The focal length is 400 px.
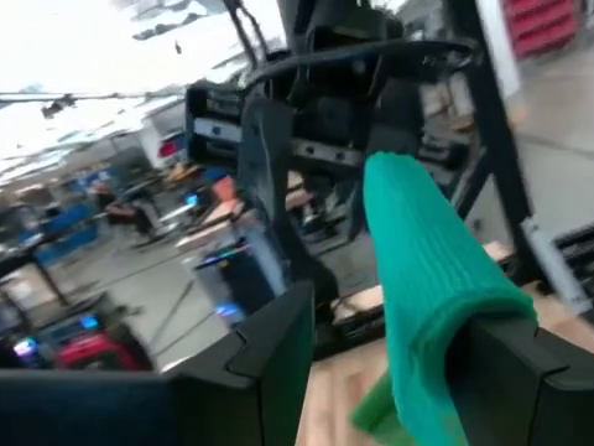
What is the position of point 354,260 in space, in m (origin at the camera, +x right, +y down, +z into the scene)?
(0.413, 0.268, 2.823)

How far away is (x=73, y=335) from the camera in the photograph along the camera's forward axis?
2.828m

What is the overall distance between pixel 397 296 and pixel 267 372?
0.159 feet

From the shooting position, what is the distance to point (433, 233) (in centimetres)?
10.5

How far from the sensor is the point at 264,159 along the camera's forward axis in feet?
0.757

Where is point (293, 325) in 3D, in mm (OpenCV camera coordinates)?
(0, 19, 76)

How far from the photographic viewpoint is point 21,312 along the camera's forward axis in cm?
339.3

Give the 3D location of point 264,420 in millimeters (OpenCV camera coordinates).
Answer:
(-4, 27, 55)

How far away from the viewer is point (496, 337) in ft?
0.225

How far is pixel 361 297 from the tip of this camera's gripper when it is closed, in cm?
69.8

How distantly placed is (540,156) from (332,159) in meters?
3.489

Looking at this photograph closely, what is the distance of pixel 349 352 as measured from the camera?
67.0 cm

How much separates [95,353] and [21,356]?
0.940 metres

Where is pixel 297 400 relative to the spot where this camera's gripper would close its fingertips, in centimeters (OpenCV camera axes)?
(-2.1, 1.4, -3.1)

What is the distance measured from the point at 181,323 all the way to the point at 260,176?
3.172m

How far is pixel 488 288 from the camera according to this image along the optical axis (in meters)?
0.081

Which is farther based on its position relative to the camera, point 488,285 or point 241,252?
point 241,252

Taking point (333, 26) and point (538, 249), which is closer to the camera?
point (333, 26)

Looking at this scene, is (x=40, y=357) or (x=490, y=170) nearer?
(x=490, y=170)

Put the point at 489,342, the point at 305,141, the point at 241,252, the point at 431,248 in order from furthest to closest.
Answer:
the point at 241,252 → the point at 305,141 → the point at 431,248 → the point at 489,342

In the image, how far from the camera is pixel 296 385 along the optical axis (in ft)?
0.248

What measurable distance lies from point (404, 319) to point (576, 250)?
666 mm

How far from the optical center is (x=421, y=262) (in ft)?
0.319

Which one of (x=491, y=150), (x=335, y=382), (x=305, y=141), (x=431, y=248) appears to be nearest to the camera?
(x=431, y=248)

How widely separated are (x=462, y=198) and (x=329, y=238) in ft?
9.087

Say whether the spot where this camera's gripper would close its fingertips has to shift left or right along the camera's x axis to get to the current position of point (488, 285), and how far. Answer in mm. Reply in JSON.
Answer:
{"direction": "right", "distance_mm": 19}

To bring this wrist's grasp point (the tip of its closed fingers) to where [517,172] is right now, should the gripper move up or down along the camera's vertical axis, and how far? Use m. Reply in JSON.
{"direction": "up", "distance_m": 0.094}
